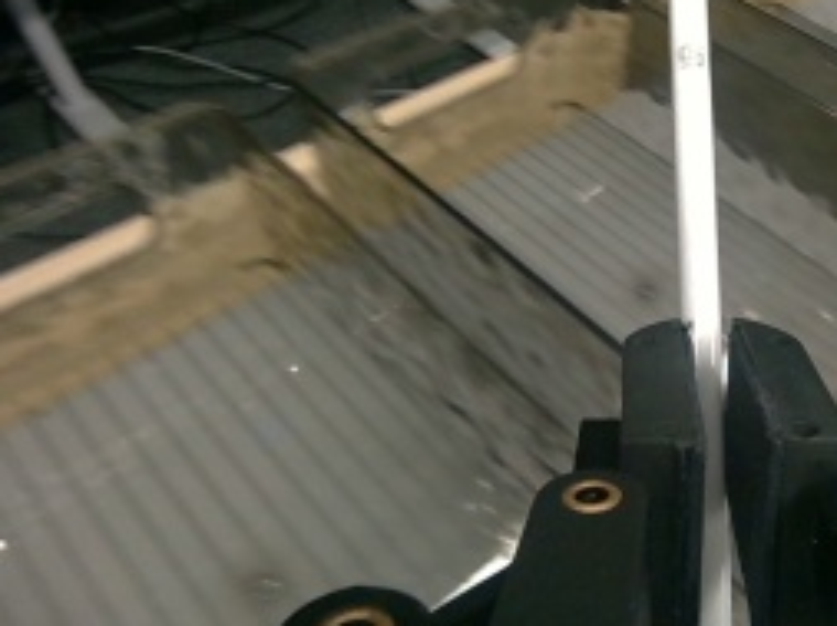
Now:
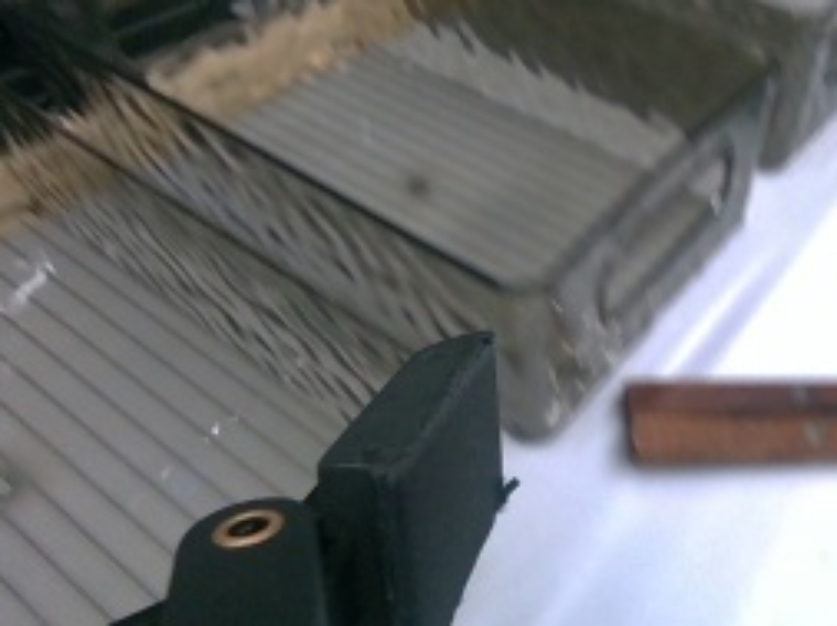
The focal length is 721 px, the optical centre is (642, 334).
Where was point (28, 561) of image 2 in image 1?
out of view
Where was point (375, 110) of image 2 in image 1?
[598, 190]
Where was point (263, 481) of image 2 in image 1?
hidden
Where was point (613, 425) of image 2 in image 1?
out of view
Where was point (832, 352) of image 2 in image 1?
out of view
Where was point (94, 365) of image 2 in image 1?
[342, 460]
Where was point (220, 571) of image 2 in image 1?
on the gripper
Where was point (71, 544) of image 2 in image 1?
out of view
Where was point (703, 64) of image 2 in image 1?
out of view
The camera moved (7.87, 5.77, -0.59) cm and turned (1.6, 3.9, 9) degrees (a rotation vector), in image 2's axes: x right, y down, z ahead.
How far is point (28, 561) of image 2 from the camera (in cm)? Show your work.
Match in image 1: out of view, so can't triangulate
Depth by eye ≈ 20.6 cm
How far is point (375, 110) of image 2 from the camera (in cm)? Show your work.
Match in image 1: (598, 190)
Lens distortion: small
Corrected for the turn = (598, 190) rotated by (-1.6, -3.9, -9) degrees = (528, 222)
Shift in x = 528 - 375 = 153 px
Pixels from centre = 528 - 642 = -114 px
Depth = (focal length * move right - pixels from centre * move ahead) / shift = (721 * 7.87 - (-114) * (-0.59)) / 153 = (5674.27 - 67.26) / 153 = 5607.01 / 153 = 36.6 cm
